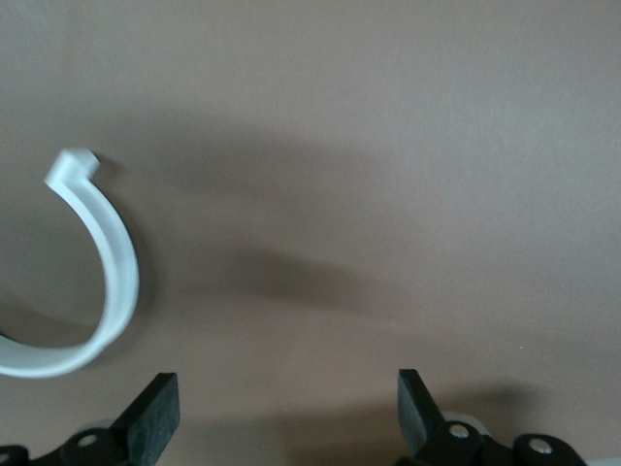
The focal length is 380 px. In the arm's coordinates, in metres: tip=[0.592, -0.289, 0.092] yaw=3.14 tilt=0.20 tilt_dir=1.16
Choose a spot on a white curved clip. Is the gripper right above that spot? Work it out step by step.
White curved clip: pixel (74, 167)
Where the gripper would land: (310, 285)
Gap right in the image ≈ -0.155 m
Gap up in the image ≈ 0.086 m
Image right, in the arm's axes = (cos(yaw), sin(yaw)) = (cos(3.14), sin(3.14)) = (-1.000, 0.002)
Image up, in the arm's axes = (-sin(yaw), cos(yaw)) = (-0.002, -1.000)
Move = gap right × image right + gap up × image up = -0.155 × (-1.000, 0.002) + 0.086 × (-0.002, -1.000) = (0.155, -0.086) m
Goal = tip + move = (0.592, -0.289) + (0.155, -0.086) = (0.747, -0.375) m
Length of the move = √(0.155² + (-0.086)²) = 0.177 m
Lined up (within 0.02 m)? 0.177 ≥ 0.02, so no
